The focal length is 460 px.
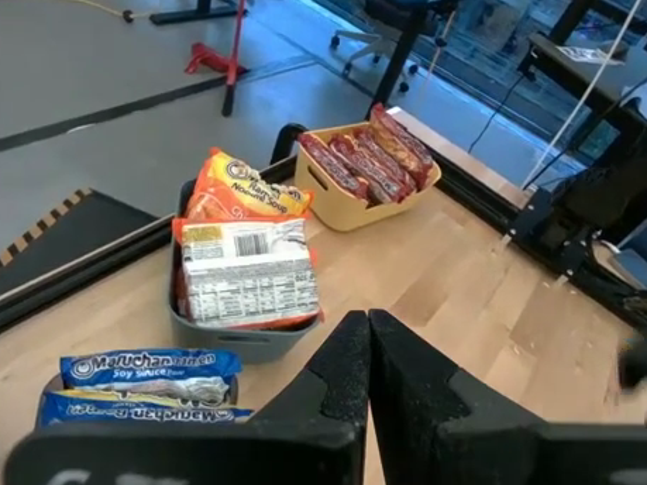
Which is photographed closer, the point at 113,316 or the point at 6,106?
the point at 113,316

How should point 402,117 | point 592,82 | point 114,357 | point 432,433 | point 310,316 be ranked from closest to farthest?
point 432,433, point 114,357, point 310,316, point 402,117, point 592,82

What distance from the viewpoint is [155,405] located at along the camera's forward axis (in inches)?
12.51

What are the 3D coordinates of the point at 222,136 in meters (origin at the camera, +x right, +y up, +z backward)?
(-0.485, 0.507, -2.178)

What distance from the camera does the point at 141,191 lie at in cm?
176.7

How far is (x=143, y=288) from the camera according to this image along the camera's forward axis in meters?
0.484

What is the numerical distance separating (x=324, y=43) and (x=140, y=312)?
10.759ft

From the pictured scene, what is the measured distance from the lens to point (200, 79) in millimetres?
2465

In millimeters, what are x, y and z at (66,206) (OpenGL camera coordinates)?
(-895, 125, -1578)

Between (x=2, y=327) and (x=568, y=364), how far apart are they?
0.667m

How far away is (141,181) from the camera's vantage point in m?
1.803

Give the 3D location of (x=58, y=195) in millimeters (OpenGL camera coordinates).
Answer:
(-951, 169, -1622)

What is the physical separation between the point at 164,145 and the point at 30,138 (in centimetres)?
50.3

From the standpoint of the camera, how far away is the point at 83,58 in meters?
2.250

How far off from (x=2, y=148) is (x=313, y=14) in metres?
2.704

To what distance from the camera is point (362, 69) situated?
321.2 centimetres

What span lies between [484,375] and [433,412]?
1.803 feet

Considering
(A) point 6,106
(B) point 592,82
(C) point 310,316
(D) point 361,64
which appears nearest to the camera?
(C) point 310,316

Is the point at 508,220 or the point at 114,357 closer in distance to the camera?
the point at 114,357

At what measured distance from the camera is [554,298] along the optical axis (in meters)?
0.711

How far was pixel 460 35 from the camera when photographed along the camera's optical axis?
345.5cm

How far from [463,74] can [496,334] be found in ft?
10.686

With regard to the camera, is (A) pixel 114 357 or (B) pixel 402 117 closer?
(A) pixel 114 357
